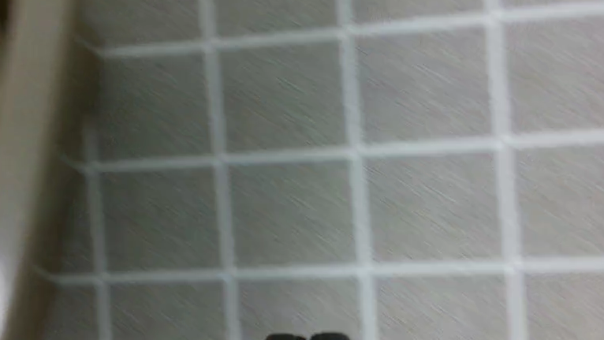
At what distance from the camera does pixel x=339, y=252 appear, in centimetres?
The estimated depth of pixel x=339, y=252 from the camera is 25.0 centimetres.
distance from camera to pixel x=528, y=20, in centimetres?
The estimated depth of pixel x=528, y=20 from the camera is 24.3 centimetres.
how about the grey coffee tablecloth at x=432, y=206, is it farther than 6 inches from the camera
Yes.
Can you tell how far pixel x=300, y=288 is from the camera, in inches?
Pixel x=300, y=288 has a depth from the camera of 9.9 inches.
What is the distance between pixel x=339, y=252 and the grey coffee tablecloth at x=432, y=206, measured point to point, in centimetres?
The 3D distance between pixel x=339, y=252 and the grey coffee tablecloth at x=432, y=206 comes to 3.6 centimetres.
